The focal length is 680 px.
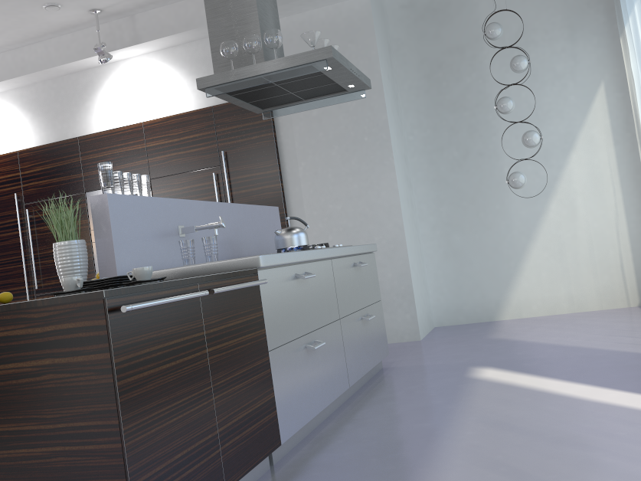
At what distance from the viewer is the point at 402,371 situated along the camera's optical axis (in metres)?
4.76

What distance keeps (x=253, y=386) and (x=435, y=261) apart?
14.7ft

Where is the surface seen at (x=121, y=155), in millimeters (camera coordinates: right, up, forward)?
(-2065, 878, 7001)

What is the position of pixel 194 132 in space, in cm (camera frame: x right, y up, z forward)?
(-125, 107, 674)

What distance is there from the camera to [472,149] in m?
6.82

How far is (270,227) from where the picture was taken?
16.6 ft

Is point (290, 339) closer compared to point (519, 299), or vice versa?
point (290, 339)

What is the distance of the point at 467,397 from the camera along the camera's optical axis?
370 cm

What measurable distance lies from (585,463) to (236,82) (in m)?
2.91

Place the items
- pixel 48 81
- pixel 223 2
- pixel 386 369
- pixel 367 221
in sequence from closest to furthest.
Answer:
pixel 223 2
pixel 386 369
pixel 367 221
pixel 48 81

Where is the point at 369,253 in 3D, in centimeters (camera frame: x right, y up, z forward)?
(35, -10, 488)

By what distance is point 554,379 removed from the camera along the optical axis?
385cm

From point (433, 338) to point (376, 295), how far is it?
147 cm

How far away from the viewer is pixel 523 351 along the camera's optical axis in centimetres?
488

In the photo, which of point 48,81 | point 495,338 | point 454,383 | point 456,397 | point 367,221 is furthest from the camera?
point 48,81

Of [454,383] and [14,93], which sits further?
[14,93]

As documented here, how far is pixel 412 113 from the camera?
23.0 ft

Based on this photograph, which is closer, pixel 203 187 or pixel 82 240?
pixel 82 240

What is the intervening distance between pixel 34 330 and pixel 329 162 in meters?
4.60

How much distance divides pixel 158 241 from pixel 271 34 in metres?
1.55

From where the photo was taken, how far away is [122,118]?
23.2 feet

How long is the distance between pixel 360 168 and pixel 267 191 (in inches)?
36.5

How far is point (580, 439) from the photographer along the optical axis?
2731mm
